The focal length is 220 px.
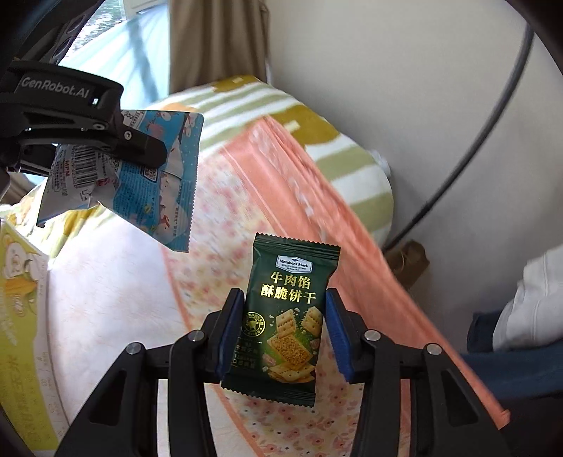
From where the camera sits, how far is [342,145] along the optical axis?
49.1 centimetres

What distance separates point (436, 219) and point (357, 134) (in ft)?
1.253

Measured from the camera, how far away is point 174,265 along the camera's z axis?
0.620ft

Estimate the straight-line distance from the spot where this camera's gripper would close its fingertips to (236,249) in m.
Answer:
0.084

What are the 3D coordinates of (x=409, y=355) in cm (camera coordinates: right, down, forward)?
(5.1, 4.7, 6.7)

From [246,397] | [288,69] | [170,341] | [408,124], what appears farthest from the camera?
[288,69]

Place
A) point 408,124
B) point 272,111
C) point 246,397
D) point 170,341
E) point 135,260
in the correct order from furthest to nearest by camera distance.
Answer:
point 272,111 → point 408,124 → point 135,260 → point 170,341 → point 246,397

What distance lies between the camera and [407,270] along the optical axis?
58.0 cm

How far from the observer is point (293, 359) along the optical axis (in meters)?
0.100

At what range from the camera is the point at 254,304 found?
0.369 feet

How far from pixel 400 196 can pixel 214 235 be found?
61.3cm

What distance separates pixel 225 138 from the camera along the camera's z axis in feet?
1.806

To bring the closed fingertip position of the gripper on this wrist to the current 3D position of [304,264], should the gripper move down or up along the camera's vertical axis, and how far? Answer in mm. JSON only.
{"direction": "up", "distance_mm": 23}

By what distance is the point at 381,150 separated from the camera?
0.592 m

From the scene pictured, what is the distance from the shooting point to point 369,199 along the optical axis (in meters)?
0.441

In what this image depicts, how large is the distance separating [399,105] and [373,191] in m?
0.282

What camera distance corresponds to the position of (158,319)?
0.528 feet

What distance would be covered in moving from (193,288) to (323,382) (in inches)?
5.23

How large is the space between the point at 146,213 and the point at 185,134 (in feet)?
0.224

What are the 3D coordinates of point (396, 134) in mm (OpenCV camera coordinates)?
(330, -305, 509)

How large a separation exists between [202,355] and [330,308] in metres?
0.065

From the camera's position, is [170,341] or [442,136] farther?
[442,136]

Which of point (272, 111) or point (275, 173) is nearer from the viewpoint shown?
point (275, 173)

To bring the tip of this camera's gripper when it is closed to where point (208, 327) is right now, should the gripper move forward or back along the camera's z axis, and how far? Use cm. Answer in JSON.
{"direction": "back", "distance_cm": 4.5}

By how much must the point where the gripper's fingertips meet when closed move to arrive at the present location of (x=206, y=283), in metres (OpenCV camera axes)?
(-0.068, 0.002, 0.051)

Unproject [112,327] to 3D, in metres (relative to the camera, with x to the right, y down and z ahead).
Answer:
(-0.169, 0.087, 0.152)

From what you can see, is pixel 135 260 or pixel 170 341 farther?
pixel 135 260
